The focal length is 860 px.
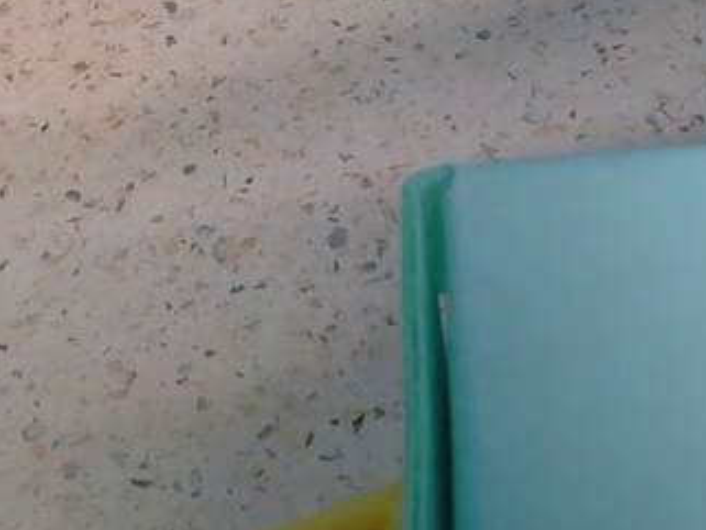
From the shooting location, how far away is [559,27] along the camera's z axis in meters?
0.196

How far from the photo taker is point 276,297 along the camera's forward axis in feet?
0.567

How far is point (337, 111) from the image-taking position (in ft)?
0.637

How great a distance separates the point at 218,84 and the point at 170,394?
7.6 cm

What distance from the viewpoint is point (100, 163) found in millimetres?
197

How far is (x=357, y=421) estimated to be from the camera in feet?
0.517

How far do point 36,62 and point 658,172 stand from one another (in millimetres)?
193

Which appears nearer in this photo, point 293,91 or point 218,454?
point 218,454

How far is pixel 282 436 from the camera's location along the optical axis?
0.521 ft

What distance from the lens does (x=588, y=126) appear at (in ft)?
0.593

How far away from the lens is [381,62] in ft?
0.653

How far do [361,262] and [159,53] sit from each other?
80 millimetres

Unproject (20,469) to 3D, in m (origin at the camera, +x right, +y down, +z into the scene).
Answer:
(-0.060, 0.037, 0.165)

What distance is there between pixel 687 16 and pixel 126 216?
135mm

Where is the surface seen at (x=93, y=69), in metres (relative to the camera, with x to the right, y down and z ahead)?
(-0.062, -0.048, 0.213)

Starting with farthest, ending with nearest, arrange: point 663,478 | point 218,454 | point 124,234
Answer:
point 124,234, point 218,454, point 663,478

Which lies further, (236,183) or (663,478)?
(236,183)

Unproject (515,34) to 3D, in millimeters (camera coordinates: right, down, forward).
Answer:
(38, -54, 197)

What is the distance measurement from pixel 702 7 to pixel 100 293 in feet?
0.490

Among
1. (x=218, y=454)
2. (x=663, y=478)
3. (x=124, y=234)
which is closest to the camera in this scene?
(x=663, y=478)

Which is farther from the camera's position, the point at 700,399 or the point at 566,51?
the point at 566,51

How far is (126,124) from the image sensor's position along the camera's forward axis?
202 mm
